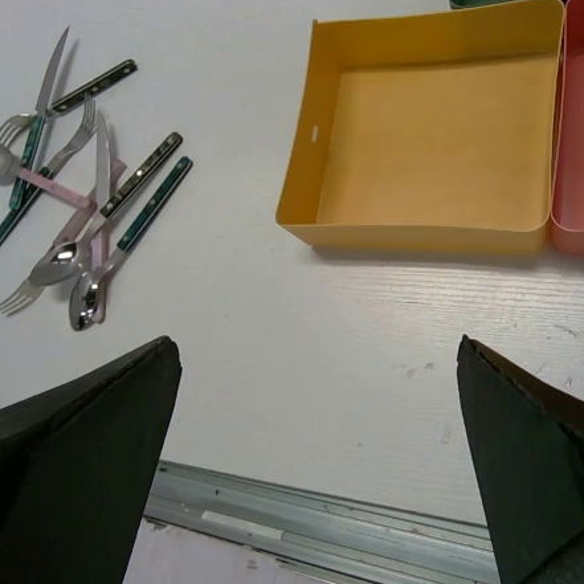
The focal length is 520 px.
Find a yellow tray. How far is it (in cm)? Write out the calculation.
Location: (423, 150)
Endpoints: (410, 248), (426, 14)
Size in the image = √((426 − 410)² + (248 − 14)²) = 235 px
Actual size ≈ 18.6 cm
Depth = focal length × actual size ÷ size in the image = 520 × 18.6 ÷ 235 = 41.2 cm
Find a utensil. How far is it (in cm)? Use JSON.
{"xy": [84, 303], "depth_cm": 53.3}
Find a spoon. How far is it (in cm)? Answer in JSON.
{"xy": [66, 260], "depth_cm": 54.3}
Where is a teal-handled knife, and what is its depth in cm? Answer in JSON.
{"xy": [45, 90], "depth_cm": 61.6}
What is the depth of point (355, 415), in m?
0.41
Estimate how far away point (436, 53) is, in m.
0.44
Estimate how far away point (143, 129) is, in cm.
56.4
